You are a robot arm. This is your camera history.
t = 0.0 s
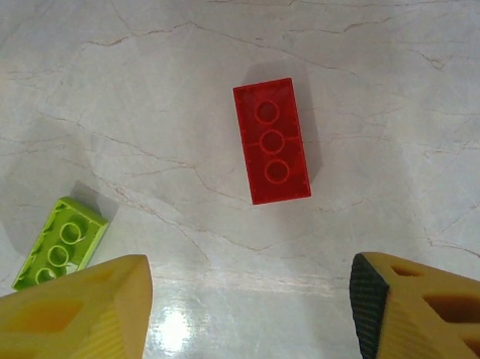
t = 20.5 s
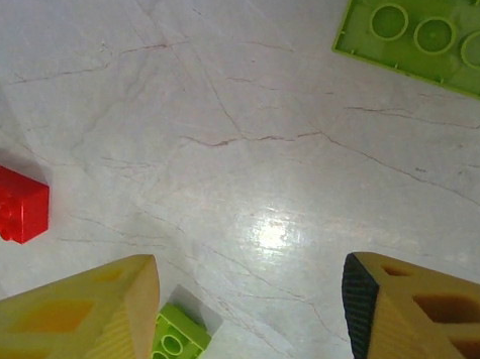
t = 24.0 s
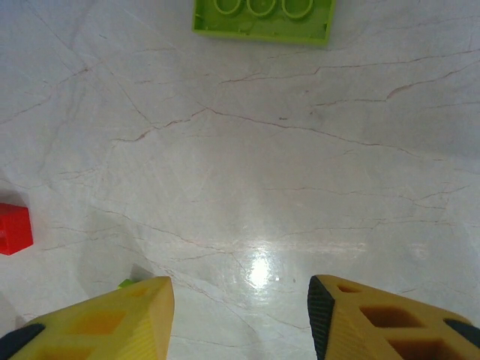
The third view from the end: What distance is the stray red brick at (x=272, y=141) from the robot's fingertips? Approx. 124 mm.
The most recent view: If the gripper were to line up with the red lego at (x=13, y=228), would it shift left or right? Left.
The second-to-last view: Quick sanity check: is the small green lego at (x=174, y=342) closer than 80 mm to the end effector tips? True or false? False.
